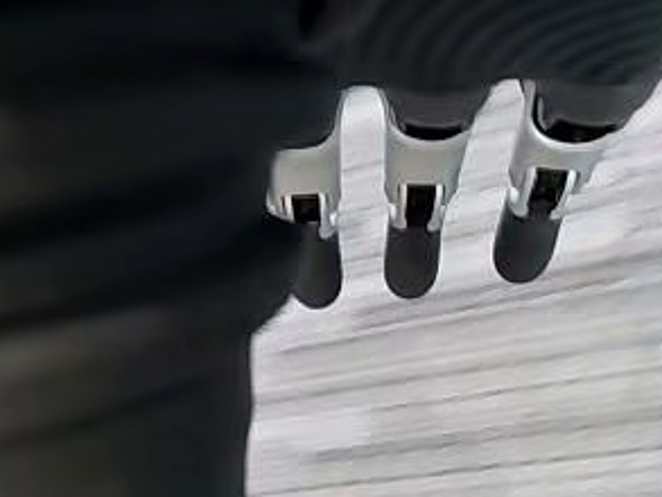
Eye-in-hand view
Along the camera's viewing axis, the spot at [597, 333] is 54.2 cm out.
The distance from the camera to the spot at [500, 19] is 8.0 cm.
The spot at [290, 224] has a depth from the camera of 7.0 cm.
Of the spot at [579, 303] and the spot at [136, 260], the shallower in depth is the spot at [136, 260].
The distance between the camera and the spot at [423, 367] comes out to 58.2 cm.
